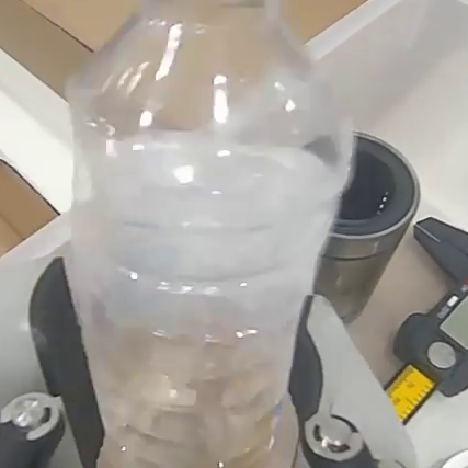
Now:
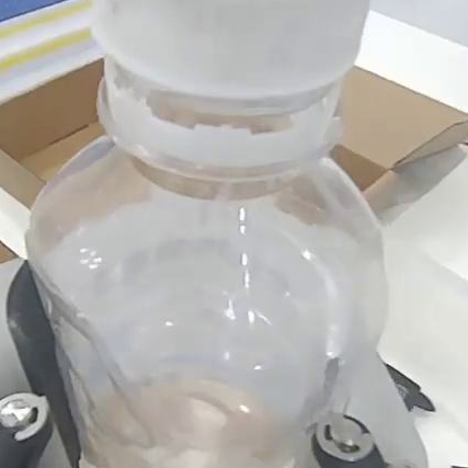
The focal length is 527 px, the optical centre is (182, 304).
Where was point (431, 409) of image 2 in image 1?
out of view
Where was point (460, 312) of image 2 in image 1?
out of view
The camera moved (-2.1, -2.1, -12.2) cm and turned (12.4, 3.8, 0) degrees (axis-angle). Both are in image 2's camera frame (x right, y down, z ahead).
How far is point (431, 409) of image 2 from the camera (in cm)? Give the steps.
In image 1: out of view, so can't triangulate
Depth ≈ 36.0 cm
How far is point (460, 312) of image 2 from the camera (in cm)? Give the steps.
In image 1: out of view, so can't triangulate
Depth ≈ 32.6 cm
